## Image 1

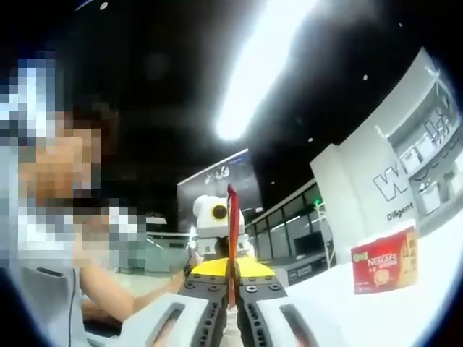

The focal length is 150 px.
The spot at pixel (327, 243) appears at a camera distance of 2.0 m.
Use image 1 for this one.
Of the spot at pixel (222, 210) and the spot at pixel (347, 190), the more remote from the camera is the spot at pixel (347, 190).
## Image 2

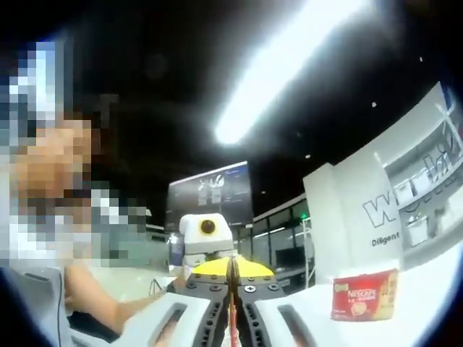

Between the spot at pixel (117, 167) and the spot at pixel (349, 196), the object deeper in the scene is the spot at pixel (117, 167).
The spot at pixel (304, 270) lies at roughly 2.2 m from the camera.
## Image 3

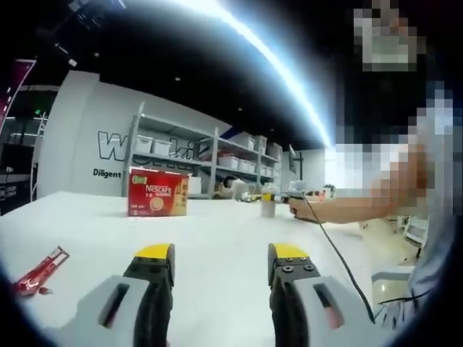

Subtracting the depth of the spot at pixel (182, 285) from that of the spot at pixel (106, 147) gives 1.8 m.
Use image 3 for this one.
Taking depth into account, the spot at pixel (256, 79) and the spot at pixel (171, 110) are 1.8 m apart.
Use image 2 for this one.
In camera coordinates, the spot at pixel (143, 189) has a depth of 3.3 m.
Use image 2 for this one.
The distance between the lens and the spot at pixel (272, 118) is 1.9 m.
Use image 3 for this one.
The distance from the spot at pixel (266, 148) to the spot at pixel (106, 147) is 4.5 m.
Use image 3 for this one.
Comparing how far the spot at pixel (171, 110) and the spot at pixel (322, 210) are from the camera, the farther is the spot at pixel (171, 110).
